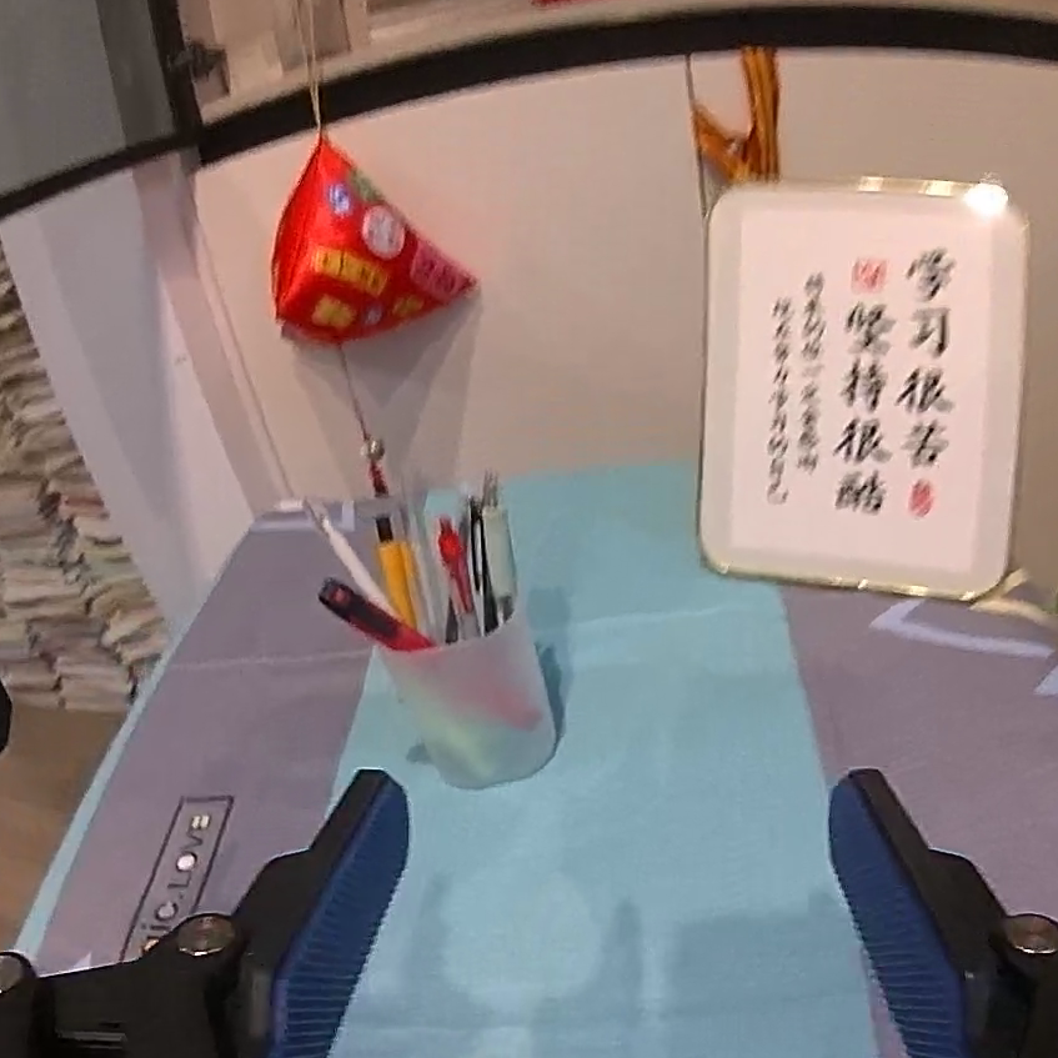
* **farther from lens, the red click pen at (x=340, y=597) or the red ornament at (x=354, y=270):** the red ornament
* **the cup at (x=479, y=705) breadth:** 64 mm
* **distance between the red click pen at (x=340, y=597) and the cup at (x=479, y=705):** 79 mm
